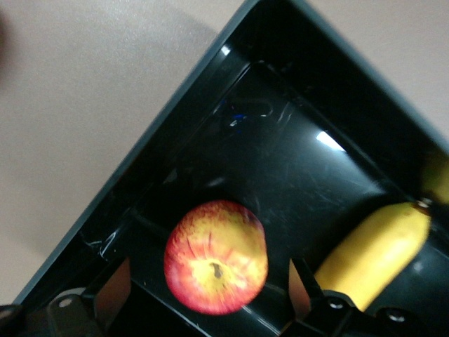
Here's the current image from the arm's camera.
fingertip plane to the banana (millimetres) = 36
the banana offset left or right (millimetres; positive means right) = +121
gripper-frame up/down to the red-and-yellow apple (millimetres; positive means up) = +9
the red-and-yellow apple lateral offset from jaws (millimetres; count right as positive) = +4
